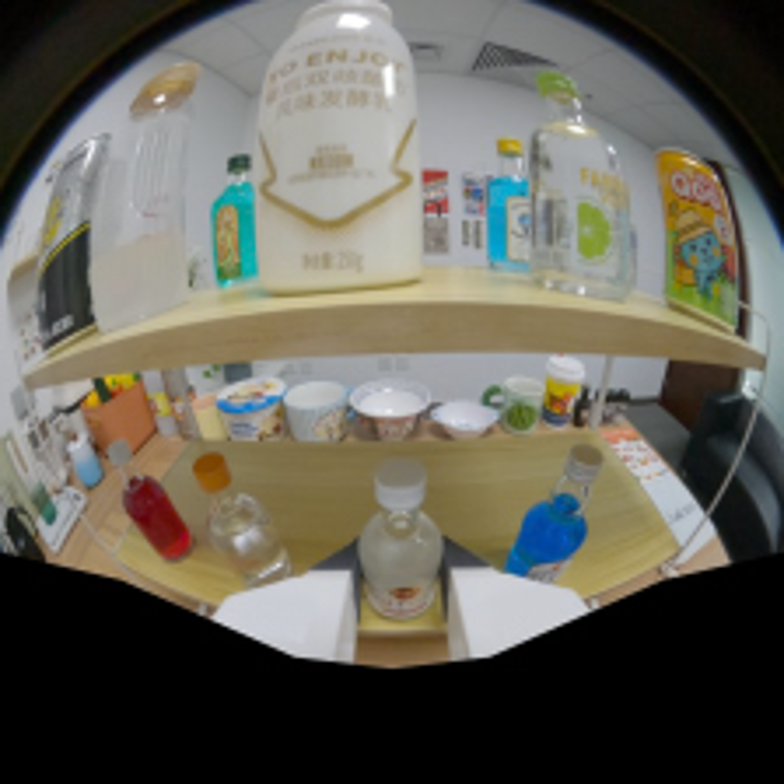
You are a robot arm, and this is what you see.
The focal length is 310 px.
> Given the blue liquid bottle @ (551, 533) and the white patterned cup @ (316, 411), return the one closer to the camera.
the blue liquid bottle
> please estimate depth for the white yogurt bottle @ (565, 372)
20.8 inches
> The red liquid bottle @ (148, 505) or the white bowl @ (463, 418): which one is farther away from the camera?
the white bowl
